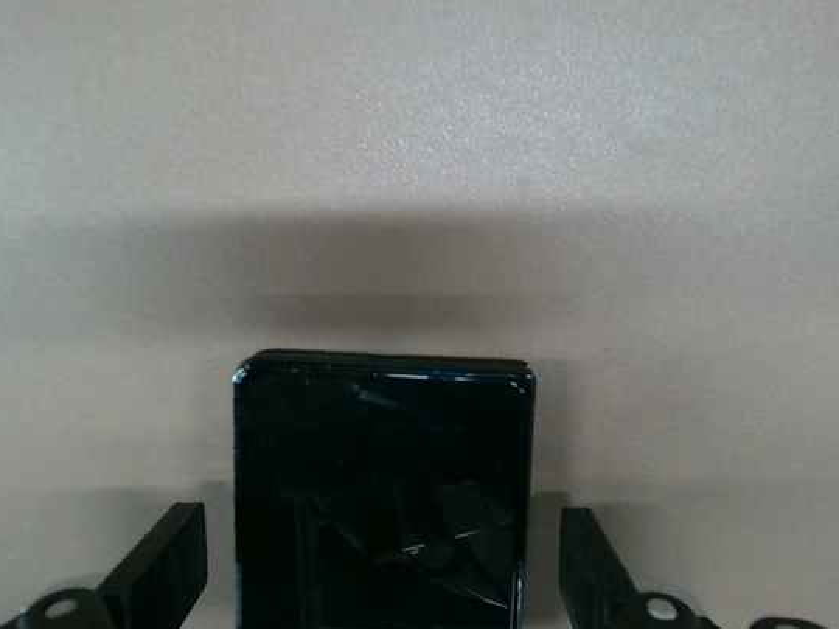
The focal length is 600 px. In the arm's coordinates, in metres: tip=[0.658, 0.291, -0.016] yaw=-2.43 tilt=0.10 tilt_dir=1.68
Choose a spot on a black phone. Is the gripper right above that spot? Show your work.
Black phone: at (381, 465)
Where the gripper would land: (385, 520)
Gap right in the image ≈ 0.002 m
Gap up in the image ≈ 0.026 m
Image right, in the arm's axes = (cos(yaw), sin(yaw)) = (cos(-2.43), sin(-2.43)) = (-0.757, -0.653)
Image up, in the arm's axes = (-sin(yaw), cos(yaw)) = (0.653, -0.757)
Move = gap right × image right + gap up × image up = 0.002 × (-0.757, -0.653) + 0.026 × (0.653, -0.757) = (0.015, -0.021) m
Target = tip + move = (0.658, 0.291) + (0.015, -0.021) = (0.673, 0.270) m
Length of the move = √(0.015² + (-0.021)²) = 0.026 m
Lined up (within 0.02 m)? 0.026 ≥ 0.02, so no
